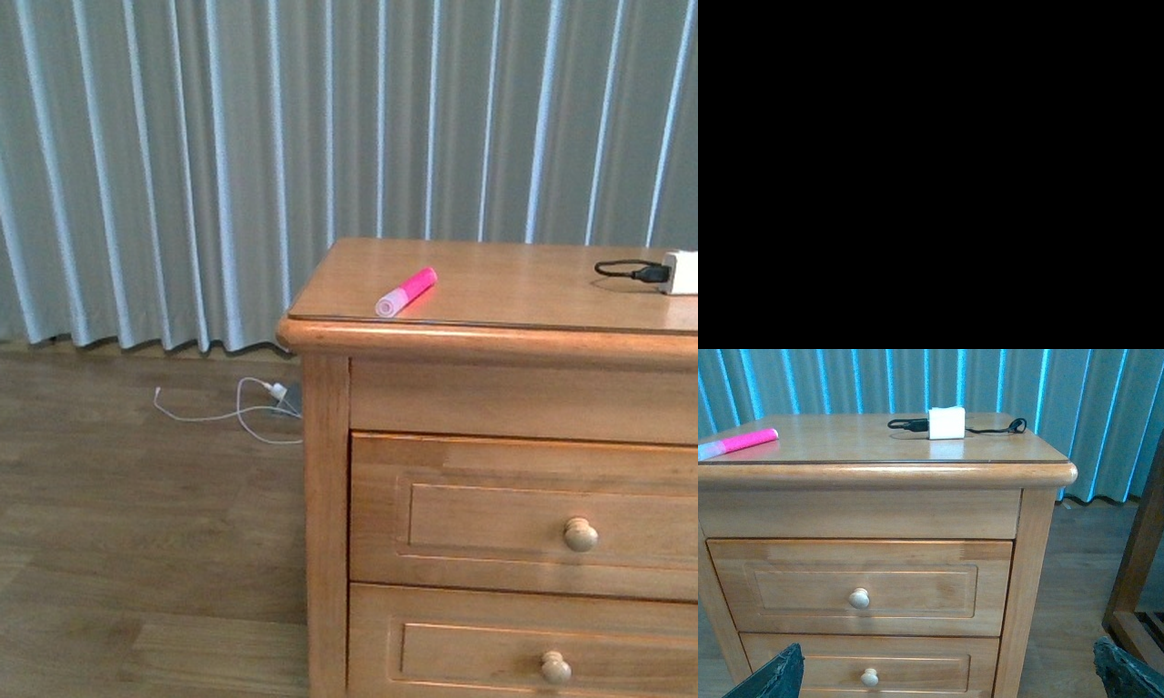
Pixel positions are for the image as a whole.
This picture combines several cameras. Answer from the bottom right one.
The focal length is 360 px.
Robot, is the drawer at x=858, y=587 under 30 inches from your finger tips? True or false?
True.
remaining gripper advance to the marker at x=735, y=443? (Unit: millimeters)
373 millimeters from the fingertips.
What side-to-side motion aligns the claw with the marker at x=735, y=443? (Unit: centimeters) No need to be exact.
22 centimeters left, roughly.
